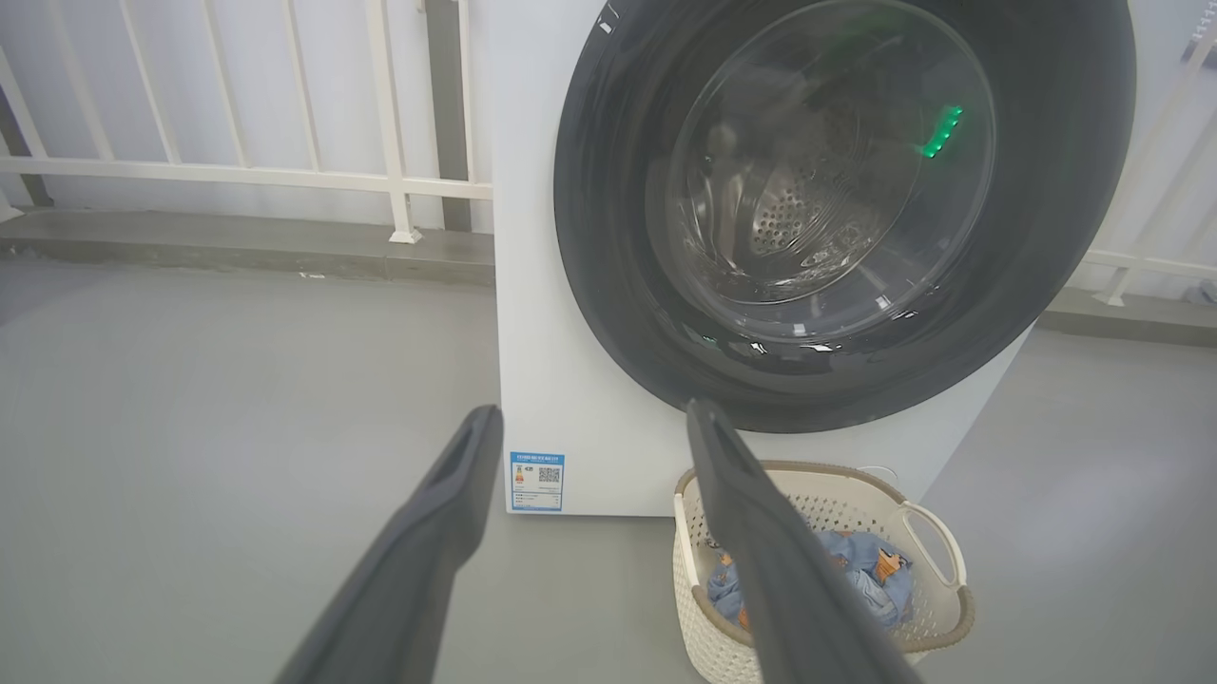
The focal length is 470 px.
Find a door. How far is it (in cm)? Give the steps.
Position in the image: (617, 286)
Edges: (555, 216), (1102, 216)
Size in pixels = 1102 − 555 = 547 px
Real size ≈ 48.5 cm
Depth = focal length × real size / size in pixels = 470 × 48.5 / 547 = 41.7 cm
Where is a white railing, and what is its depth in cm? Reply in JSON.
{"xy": [239, 172], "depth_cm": 121.9}
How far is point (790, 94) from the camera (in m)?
0.402
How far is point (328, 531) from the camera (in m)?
0.621
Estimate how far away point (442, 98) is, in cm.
119.6
